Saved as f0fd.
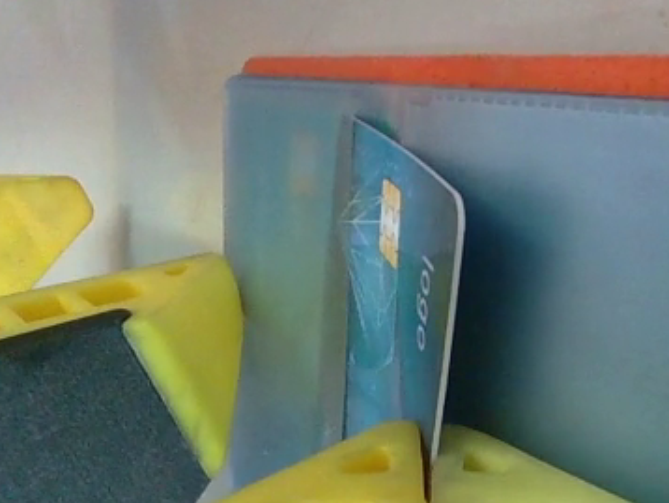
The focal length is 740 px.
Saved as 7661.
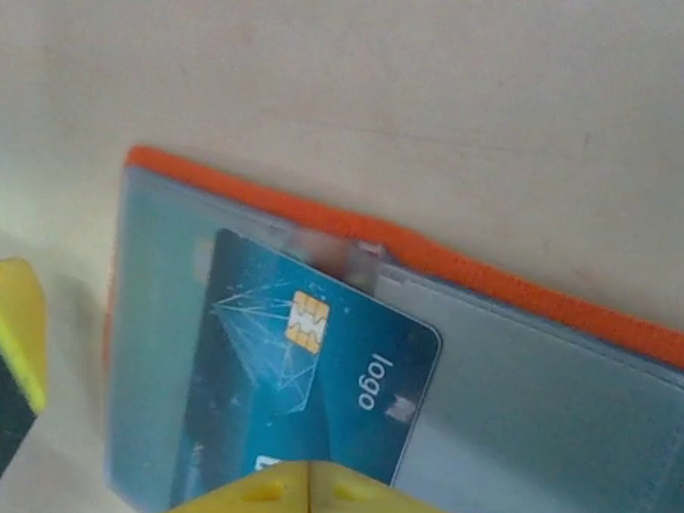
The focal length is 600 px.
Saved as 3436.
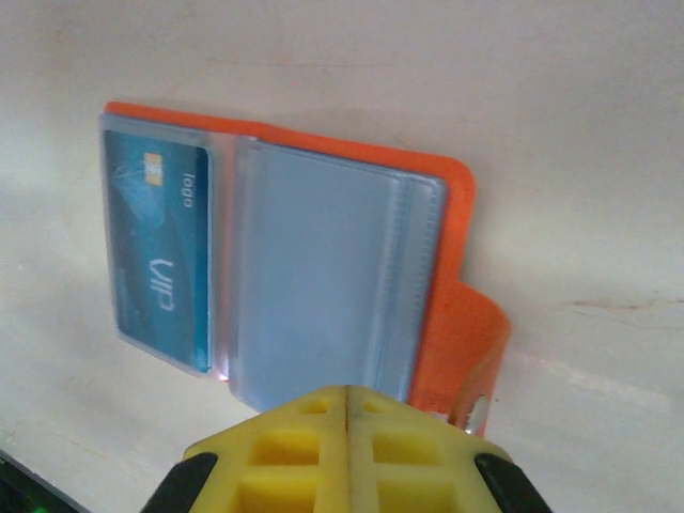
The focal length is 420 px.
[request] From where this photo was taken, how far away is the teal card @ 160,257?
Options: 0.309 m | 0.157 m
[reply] 0.157 m
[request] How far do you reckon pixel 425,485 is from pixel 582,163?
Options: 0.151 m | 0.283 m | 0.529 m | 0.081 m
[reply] 0.081 m
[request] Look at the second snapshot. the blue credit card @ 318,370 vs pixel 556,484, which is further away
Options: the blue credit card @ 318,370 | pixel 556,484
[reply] the blue credit card @ 318,370
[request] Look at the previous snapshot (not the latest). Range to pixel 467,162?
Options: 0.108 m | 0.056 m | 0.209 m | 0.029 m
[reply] 0.108 m
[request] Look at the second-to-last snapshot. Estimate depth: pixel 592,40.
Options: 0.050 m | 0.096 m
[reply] 0.096 m
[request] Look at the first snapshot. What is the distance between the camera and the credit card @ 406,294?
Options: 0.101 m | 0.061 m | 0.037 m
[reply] 0.101 m
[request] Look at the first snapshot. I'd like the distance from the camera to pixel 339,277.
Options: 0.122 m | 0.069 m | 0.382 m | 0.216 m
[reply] 0.122 m
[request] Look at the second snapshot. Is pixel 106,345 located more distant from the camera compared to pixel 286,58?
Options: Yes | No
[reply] Yes
